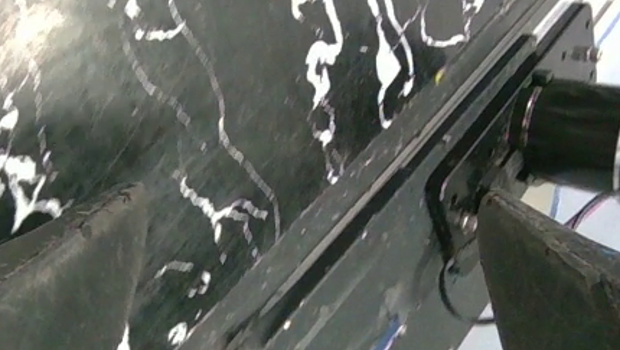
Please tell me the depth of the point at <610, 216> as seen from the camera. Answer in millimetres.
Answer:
Approximately 538 millimetres.
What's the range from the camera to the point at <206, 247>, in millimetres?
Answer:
Looks like 212 millimetres.
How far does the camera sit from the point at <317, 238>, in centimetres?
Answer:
25.9 centimetres from the camera.
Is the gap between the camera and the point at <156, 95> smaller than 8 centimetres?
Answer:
No.
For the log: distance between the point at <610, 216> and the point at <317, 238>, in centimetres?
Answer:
Roughly 38.0 centimetres in a straight line.
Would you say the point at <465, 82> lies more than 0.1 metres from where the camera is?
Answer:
Yes.
